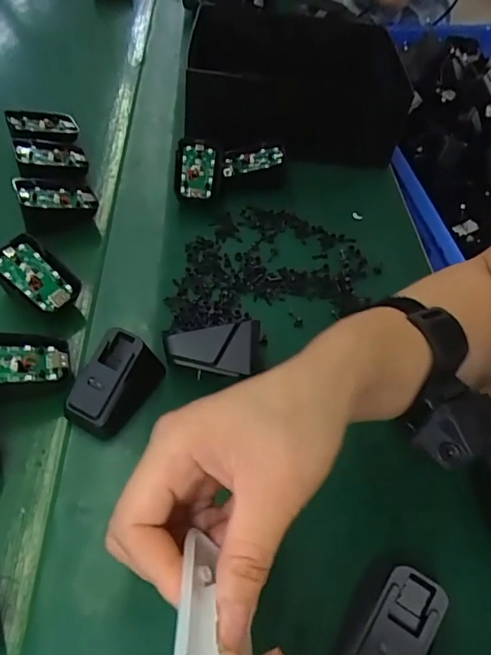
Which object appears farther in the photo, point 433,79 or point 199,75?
point 433,79

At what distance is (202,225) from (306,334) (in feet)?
0.48

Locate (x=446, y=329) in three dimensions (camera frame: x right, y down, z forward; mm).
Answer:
(111, 1, 283)

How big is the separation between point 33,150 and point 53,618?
40.4 cm

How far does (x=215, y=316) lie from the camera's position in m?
0.41

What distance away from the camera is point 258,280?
0.43 meters

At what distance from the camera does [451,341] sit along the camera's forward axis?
28.2cm

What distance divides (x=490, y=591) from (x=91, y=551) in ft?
0.73

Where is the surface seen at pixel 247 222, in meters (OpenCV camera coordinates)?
(0.002, -0.101, 0.486)

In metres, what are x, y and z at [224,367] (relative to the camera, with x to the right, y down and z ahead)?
(-0.014, 0.027, 0.347)

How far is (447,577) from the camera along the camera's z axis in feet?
0.96

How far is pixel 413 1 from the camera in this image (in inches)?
33.92

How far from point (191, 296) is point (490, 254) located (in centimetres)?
22.2

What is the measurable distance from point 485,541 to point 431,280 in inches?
6.37

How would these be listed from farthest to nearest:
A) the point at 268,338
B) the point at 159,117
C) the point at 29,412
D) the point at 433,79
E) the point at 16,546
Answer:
the point at 433,79 > the point at 159,117 > the point at 268,338 > the point at 29,412 > the point at 16,546

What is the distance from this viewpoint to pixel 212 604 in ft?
0.62

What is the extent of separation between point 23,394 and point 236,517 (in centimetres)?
21.7

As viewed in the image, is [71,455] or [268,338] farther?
[268,338]

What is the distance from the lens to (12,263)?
39.0 cm

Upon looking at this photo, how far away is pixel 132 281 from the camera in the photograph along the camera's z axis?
41.9 centimetres

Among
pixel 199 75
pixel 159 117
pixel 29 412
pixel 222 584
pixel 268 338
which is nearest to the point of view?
pixel 222 584

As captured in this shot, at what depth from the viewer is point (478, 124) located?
2.221ft

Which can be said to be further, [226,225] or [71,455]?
[226,225]
